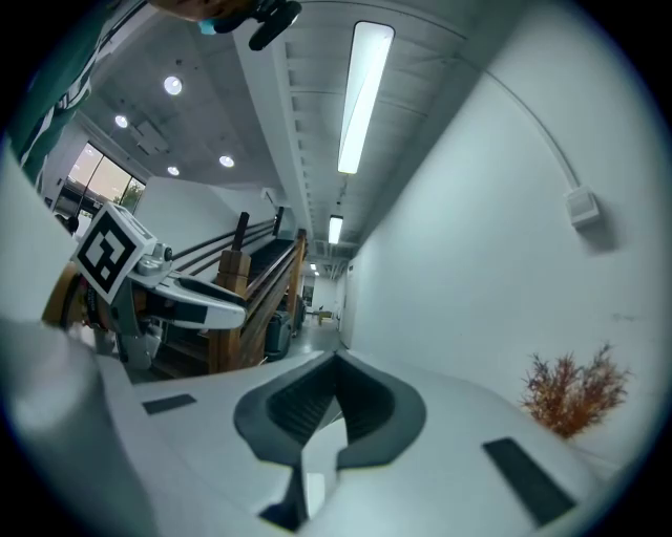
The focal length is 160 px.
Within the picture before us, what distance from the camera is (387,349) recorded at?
4.380ft

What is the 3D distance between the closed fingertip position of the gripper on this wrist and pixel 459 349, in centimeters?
77.6

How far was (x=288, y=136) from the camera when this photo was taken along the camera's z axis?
1.116 metres

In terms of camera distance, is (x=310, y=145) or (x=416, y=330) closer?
(x=416, y=330)

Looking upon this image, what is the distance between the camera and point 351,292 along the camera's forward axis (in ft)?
11.487

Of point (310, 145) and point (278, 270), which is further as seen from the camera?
point (278, 270)

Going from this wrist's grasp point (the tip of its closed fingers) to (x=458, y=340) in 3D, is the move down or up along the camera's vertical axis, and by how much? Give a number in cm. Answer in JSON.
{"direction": "down", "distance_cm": 26.2}

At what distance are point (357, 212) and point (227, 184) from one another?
2.700 m

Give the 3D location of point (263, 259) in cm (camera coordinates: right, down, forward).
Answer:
(-183.5, -28.4, 372.7)

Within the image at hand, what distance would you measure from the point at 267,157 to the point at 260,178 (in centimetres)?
62.7

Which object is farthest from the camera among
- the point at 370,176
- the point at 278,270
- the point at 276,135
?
the point at 278,270

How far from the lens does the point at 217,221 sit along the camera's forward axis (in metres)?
2.465

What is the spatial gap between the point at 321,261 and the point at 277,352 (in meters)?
2.614

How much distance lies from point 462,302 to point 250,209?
13.962ft

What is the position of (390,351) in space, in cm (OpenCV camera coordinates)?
(47.3, 72.0, 128.1)

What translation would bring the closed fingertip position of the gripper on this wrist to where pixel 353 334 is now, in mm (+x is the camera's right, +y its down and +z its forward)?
(325, 1164, 2816)

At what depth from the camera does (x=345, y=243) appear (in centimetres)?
375.2

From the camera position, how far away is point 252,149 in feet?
6.216

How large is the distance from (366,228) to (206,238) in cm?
290.7

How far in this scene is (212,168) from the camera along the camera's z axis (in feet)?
7.015

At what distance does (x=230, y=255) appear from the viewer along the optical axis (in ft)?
3.247

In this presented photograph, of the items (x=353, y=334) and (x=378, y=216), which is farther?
(x=353, y=334)

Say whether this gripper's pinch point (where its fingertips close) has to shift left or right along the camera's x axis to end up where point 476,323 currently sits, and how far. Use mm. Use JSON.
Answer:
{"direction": "right", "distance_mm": 574}

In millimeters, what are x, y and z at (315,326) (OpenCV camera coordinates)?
(-621, 1630, 4460)

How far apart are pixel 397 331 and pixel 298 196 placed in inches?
79.84

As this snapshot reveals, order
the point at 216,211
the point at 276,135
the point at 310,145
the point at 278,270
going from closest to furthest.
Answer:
the point at 276,135
the point at 310,145
the point at 278,270
the point at 216,211

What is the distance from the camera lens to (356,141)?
3.258ft
